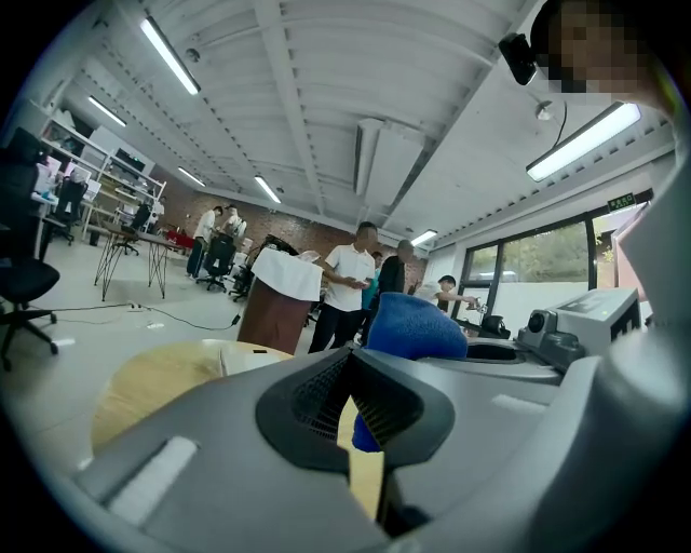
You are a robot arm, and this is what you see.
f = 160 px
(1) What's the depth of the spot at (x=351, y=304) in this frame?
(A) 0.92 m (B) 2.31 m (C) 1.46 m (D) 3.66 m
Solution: (C) 1.46 m
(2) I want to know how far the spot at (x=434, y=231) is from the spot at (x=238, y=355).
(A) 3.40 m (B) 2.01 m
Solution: (A) 3.40 m
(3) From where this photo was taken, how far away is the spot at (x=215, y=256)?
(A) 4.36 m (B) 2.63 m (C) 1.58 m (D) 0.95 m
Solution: (B) 2.63 m
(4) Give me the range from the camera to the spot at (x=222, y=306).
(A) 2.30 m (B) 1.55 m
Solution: (A) 2.30 m
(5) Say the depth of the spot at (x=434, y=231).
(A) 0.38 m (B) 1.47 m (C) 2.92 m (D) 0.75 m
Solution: (C) 2.92 m
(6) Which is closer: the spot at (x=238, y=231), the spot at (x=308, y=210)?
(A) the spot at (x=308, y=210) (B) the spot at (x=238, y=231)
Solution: (B) the spot at (x=238, y=231)
